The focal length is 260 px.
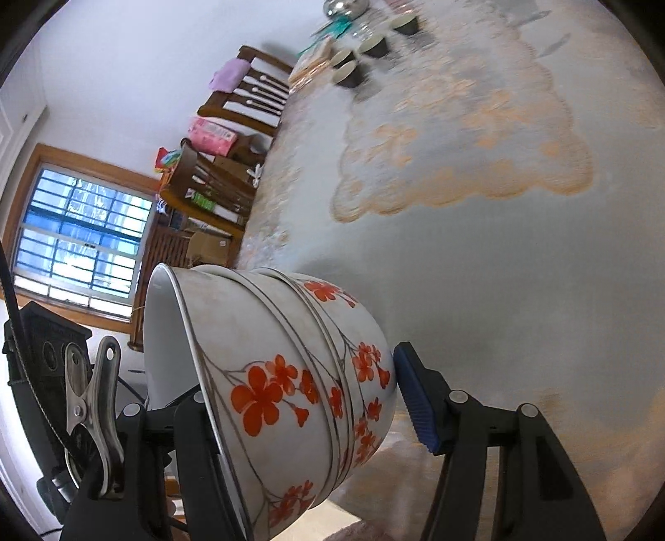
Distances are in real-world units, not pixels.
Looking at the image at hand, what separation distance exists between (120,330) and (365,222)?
2.251 meters

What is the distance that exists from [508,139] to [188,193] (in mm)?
863

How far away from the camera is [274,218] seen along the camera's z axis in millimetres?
429

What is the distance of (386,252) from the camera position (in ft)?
0.818

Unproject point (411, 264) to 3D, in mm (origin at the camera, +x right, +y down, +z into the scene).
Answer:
(72, -5, 226)

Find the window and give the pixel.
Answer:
[82, 233]

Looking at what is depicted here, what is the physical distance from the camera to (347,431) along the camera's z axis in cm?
8.2

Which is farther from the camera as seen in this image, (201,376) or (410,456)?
(410,456)

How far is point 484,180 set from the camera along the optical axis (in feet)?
0.618

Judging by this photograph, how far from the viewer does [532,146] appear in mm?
156

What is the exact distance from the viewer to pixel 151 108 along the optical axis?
1181mm

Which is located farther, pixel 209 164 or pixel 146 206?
pixel 146 206

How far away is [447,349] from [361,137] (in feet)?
0.942

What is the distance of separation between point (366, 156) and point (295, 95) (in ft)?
1.356

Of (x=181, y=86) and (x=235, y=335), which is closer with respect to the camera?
(x=235, y=335)

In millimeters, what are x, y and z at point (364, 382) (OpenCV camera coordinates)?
(12, 43, 93)

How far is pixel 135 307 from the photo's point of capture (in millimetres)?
1591

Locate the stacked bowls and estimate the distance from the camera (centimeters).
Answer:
[290, 375], 7.3 centimeters

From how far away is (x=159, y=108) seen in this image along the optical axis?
1207 mm
